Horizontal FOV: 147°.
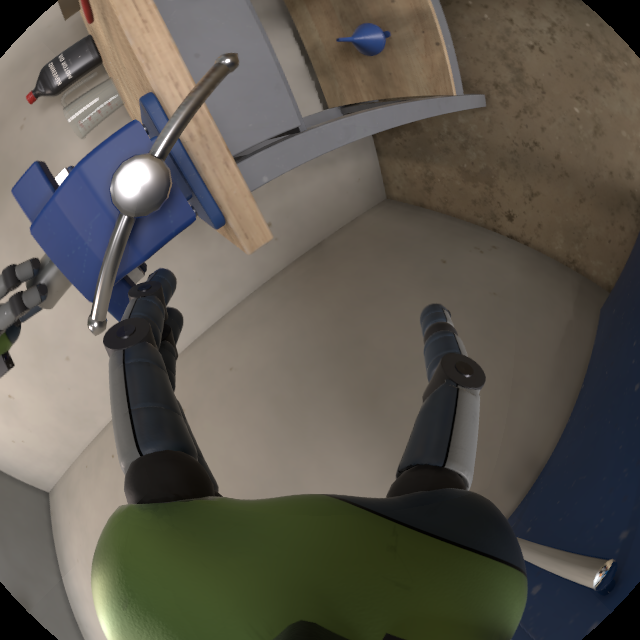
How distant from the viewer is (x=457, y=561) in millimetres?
20

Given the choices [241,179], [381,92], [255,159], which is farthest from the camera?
[381,92]

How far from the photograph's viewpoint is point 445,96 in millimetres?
374

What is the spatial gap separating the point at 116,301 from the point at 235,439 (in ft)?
1.949

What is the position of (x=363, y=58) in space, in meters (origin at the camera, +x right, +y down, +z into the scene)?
(0.129, -0.775, 0.436)

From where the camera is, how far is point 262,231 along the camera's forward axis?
0.260 metres

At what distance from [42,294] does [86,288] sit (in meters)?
0.060

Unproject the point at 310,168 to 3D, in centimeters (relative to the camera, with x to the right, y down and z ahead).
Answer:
(-3.8, -60.3, 86.5)

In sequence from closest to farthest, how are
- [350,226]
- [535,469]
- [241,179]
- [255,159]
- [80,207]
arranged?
1. [80,207]
2. [241,179]
3. [255,159]
4. [535,469]
5. [350,226]

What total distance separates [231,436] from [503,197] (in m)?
1.204

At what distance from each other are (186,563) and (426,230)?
42.64 inches

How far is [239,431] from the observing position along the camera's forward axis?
625mm

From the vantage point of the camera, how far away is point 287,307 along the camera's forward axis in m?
0.878

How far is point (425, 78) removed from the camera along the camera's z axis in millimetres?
382

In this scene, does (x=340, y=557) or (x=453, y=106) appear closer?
(x=340, y=557)

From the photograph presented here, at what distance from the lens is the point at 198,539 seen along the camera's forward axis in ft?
0.071

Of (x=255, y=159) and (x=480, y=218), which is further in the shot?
(x=480, y=218)

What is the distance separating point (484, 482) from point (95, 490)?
1.407 m

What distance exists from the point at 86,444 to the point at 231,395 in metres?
0.993

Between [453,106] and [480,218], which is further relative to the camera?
[480,218]

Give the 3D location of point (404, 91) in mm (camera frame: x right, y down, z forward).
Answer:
(236, -639, 459)

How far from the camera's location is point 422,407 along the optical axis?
0.246 ft

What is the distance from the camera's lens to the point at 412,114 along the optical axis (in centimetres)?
34.6
